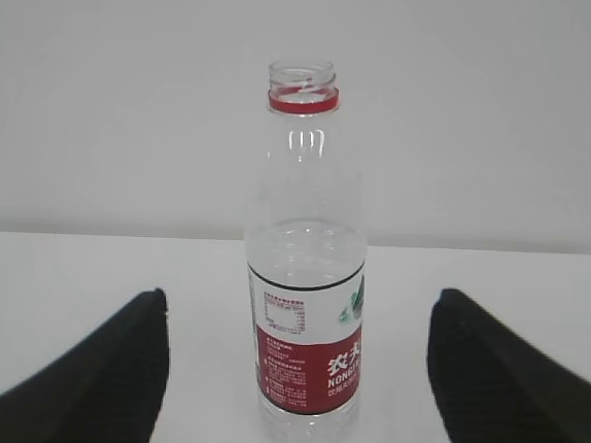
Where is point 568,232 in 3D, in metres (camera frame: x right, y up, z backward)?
(0.260, -0.010, -0.482)

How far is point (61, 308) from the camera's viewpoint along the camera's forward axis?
0.427m

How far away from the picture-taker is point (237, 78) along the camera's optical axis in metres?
0.445

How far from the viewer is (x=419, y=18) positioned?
0.402 metres

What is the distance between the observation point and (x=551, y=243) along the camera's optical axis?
19.32 inches

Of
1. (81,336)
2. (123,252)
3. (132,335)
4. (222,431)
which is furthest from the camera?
(123,252)

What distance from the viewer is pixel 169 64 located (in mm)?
445

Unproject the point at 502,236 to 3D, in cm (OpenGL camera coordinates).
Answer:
(20.2, -1.4, -49.3)

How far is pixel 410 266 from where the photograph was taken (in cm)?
46.3

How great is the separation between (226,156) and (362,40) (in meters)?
0.166

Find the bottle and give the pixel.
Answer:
[306, 282]

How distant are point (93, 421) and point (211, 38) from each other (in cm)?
39.8

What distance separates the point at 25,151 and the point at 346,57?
0.332m

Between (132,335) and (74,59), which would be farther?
(74,59)

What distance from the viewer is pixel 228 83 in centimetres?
44.8

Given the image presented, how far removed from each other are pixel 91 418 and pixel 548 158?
45.8 cm

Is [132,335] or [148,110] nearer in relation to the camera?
[132,335]

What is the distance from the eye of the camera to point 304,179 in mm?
231
